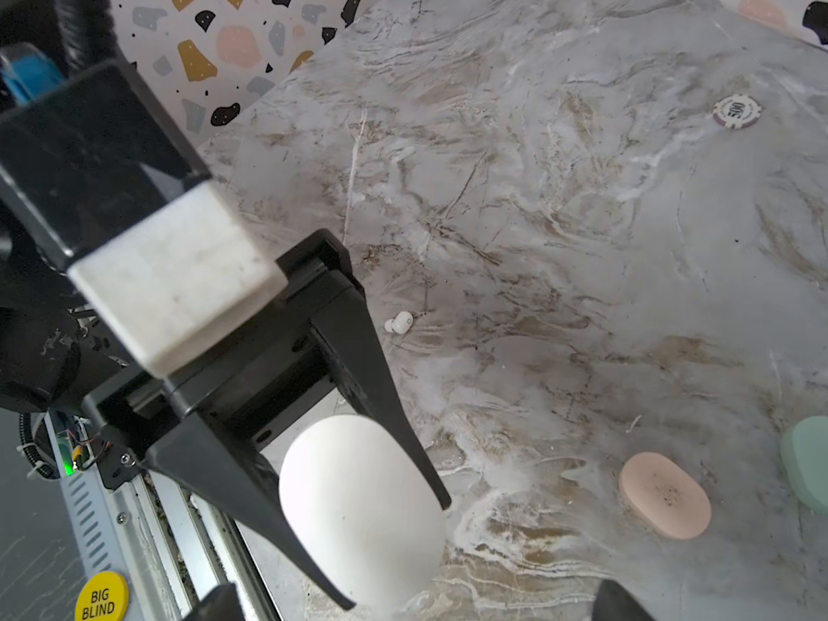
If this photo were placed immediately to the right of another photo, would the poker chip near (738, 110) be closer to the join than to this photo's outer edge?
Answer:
no
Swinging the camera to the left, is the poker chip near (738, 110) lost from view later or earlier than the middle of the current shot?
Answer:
earlier
